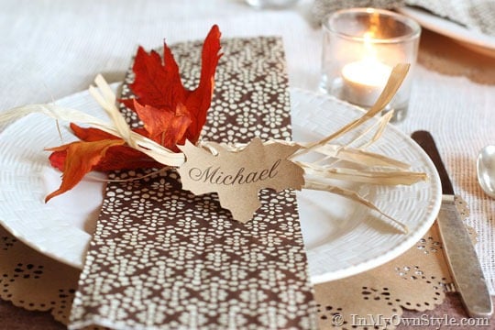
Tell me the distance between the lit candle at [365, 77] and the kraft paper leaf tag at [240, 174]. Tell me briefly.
About 21.4 centimeters.
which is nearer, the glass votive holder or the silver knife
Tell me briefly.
the silver knife
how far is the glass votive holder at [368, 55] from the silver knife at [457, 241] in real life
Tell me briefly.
21.4 centimeters
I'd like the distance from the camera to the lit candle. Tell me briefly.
Somewhere near 79.5 centimeters.
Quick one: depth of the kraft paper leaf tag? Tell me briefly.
It's roughly 61.3 centimeters from the lens.
